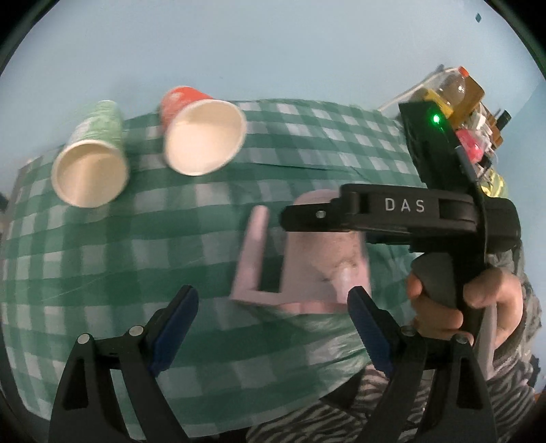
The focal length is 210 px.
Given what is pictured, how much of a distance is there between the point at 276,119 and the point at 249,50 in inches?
4.86

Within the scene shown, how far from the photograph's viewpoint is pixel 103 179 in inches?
6.78

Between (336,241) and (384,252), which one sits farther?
(384,252)

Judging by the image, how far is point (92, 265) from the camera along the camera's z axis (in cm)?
14.9

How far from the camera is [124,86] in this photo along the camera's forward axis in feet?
0.607

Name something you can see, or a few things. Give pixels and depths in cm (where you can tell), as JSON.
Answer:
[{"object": "red paper cup", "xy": [201, 133], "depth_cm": 22.1}, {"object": "green paper cup", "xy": [92, 160]}, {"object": "bottle", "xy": [457, 92]}]

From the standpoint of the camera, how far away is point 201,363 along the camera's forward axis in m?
0.145

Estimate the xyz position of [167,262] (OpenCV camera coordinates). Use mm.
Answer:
(-95, 30, 174)

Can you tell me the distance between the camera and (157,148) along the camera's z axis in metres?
0.224

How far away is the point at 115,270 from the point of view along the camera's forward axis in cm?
15.6

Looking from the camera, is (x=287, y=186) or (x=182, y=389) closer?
(x=182, y=389)

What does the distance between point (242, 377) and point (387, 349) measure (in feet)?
0.455

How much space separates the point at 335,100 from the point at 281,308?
1.334 ft

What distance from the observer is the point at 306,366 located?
6.46 inches

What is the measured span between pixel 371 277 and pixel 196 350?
199 millimetres

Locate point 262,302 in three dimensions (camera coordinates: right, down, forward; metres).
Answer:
(-0.007, 0.058, 0.162)

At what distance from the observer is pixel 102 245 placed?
0.525ft

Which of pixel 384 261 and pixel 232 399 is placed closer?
pixel 232 399
